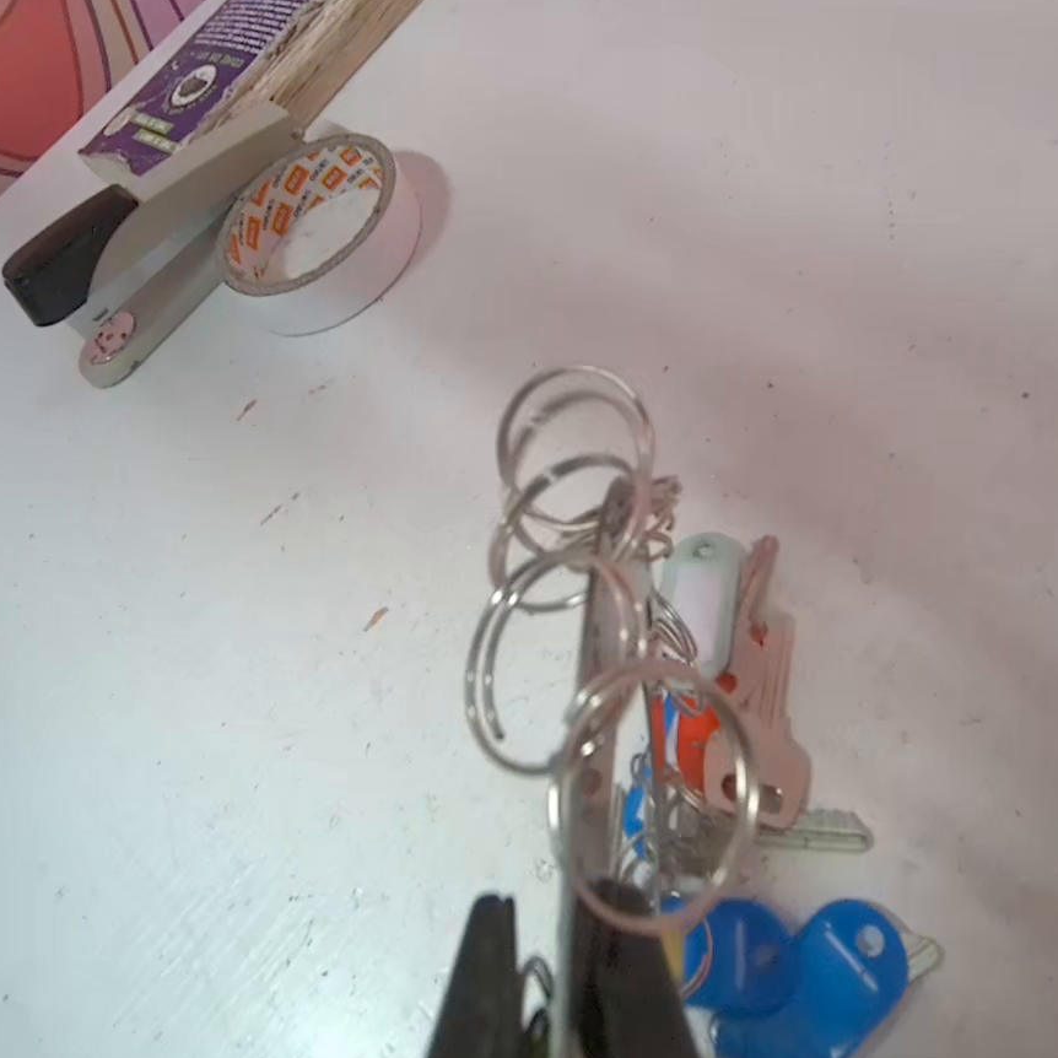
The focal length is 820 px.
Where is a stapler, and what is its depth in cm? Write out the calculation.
Location: (120, 266)
Opposite edges: (52, 324), (269, 104)
Size in the image = sqrt((269 - 52)^2 + (324 - 104)^2) = 309 px
Physical size: about 13.7 cm
Distance = focal length * physical size / size in the image = 820 * 13.7 / 309 = 36.4 cm
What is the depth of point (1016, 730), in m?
0.195
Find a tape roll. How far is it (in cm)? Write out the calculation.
Location: (333, 236)
Opposite edges: (248, 303), (396, 164)
Size in the image = sqrt((396 - 248)^2 + (303 - 164)^2) = 203 px
Physical size: about 8.4 cm
Distance = focal length * physical size / size in the image = 820 * 8.4 / 203 = 33.9 cm
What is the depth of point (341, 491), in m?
0.307
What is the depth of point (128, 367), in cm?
38.8
